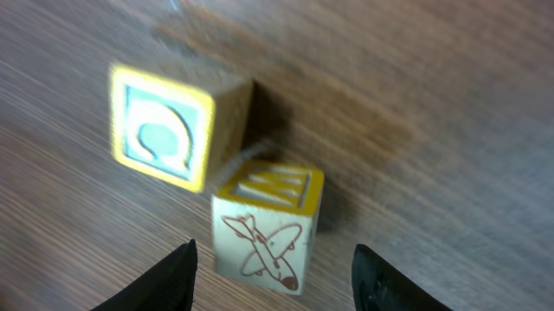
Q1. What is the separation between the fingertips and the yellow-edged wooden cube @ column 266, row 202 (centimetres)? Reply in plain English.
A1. Straight-line range from the fingertips to the yellow-edged wooden cube @ column 266, row 202: 2.7 cm.

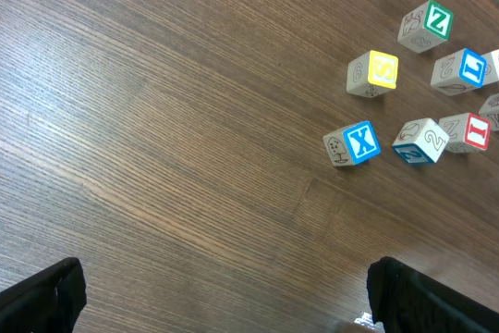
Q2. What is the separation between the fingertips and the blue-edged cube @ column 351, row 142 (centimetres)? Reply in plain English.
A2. Straight-line range from the fingertips to the blue-edged cube @ column 351, row 142: 18.9 cm.

